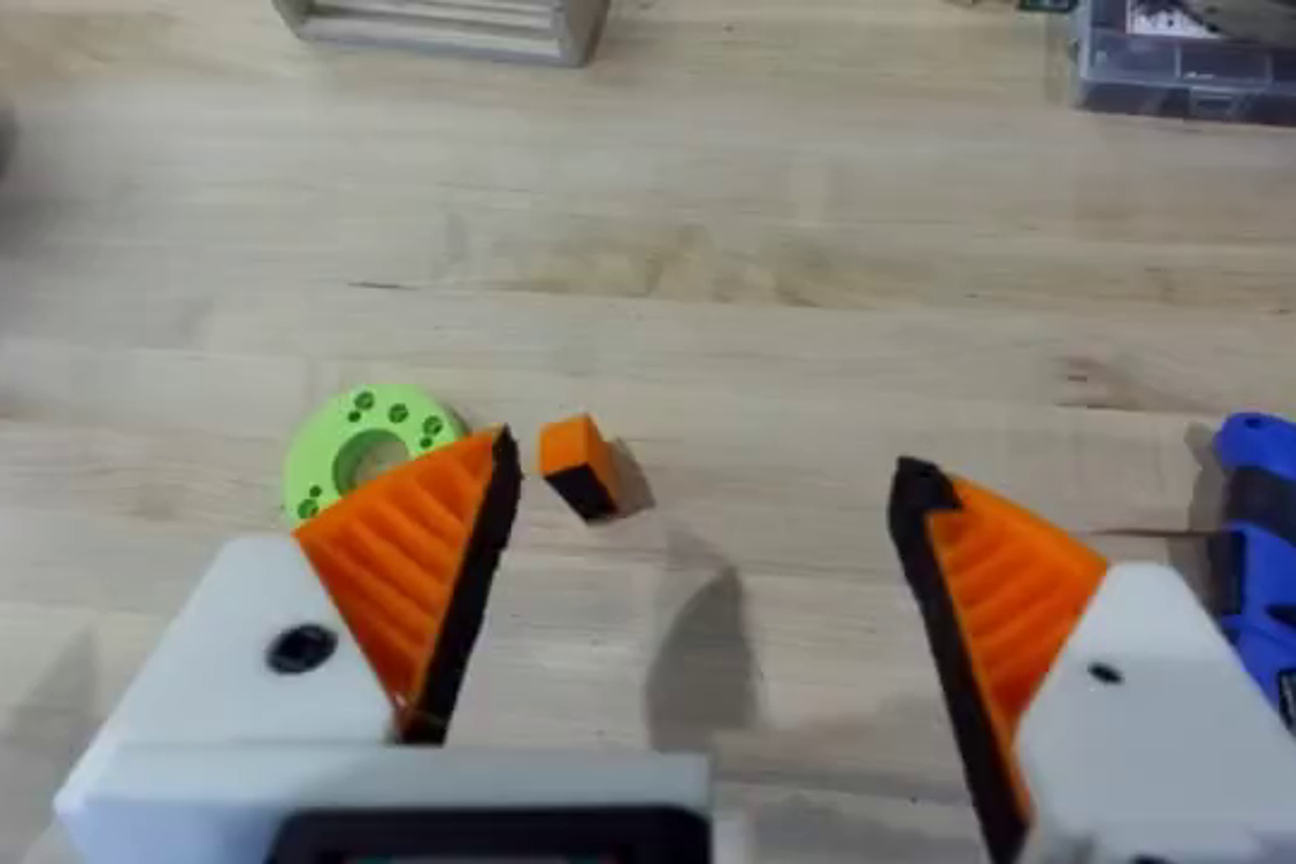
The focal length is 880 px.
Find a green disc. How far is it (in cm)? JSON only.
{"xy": [382, 418], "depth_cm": 42.4}
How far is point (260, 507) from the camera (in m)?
0.436
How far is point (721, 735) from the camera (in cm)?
38.0
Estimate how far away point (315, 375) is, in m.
0.458
